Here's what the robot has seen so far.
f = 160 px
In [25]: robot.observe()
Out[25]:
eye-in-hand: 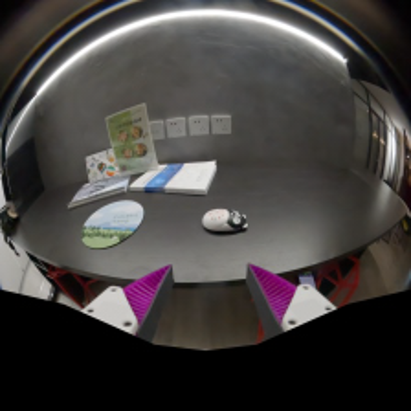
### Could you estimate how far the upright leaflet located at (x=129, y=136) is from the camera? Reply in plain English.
The camera is separated from the upright leaflet located at (x=129, y=136) by 23.9 inches.

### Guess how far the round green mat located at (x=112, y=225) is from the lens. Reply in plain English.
Looking through the camera, the round green mat located at (x=112, y=225) is about 15.8 inches away.

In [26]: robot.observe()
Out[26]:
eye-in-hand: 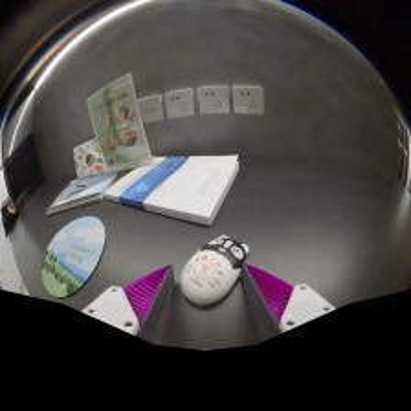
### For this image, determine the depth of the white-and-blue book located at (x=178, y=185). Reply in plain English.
Looking through the camera, the white-and-blue book located at (x=178, y=185) is about 13.4 inches away.

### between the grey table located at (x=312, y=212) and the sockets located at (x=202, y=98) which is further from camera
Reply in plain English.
Looking at the grey table located at (x=312, y=212) and the sockets located at (x=202, y=98), the one further back is the sockets.

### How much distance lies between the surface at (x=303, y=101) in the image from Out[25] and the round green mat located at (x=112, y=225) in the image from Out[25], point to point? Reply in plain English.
The 3D distance between the surface at (x=303, y=101) in the image from Out[25] and the round green mat located at (x=112, y=225) in the image from Out[25] comes to 39.2 inches.

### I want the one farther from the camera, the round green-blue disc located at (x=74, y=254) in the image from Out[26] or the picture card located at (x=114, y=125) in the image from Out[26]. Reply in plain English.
Between the round green-blue disc located at (x=74, y=254) in the image from Out[26] and the picture card located at (x=114, y=125) in the image from Out[26], the object deeper in the scene is the picture card.

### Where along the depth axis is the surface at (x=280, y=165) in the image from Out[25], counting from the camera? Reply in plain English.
Seen from the camera, the surface at (x=280, y=165) in the image from Out[25] lies at a depth of 28.5 inches.

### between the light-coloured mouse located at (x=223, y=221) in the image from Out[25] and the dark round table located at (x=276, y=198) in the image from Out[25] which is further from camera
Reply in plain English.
Of the light-coloured mouse located at (x=223, y=221) in the image from Out[25] and the dark round table located at (x=276, y=198) in the image from Out[25], the one with the larger depth is the dark round table.

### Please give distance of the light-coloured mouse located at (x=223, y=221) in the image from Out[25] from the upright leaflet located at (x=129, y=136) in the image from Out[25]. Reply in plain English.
The upright leaflet located at (x=129, y=136) in the image from Out[25] lies at a distance from the light-coloured mouse located at (x=223, y=221) in the image from Out[25] of about 22.3 inches.

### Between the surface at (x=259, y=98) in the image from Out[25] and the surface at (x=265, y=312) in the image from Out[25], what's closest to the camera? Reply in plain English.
Checking the surface at (x=259, y=98) in the image from Out[25] against the surface at (x=265, y=312) in the image from Out[25], the one with less depth is the surface at (x=265, y=312) in the image from Out[25].

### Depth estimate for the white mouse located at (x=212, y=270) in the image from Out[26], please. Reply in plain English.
The camera sees the white mouse located at (x=212, y=270) in the image from Out[26] at a depth of 6.0 inches.

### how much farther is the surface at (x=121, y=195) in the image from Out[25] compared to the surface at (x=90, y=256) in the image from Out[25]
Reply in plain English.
Measured from the camera, the surface at (x=121, y=195) in the image from Out[25] sits behind the surface at (x=90, y=256) in the image from Out[25] by 10.2 inches.

